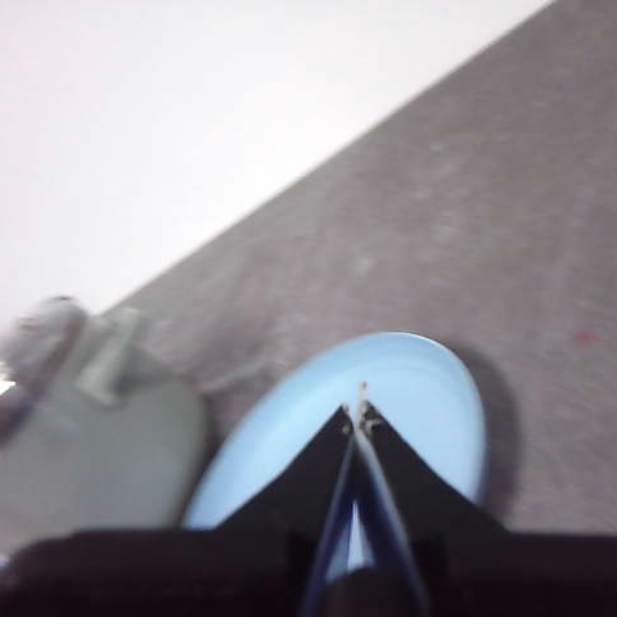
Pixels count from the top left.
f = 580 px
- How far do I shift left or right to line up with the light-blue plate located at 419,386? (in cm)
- 3.7 centimetres to the right.
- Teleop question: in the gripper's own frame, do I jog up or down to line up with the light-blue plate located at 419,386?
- It's down in the gripper's frame.
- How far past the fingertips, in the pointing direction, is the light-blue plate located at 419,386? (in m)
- Close to 0.180 metres.
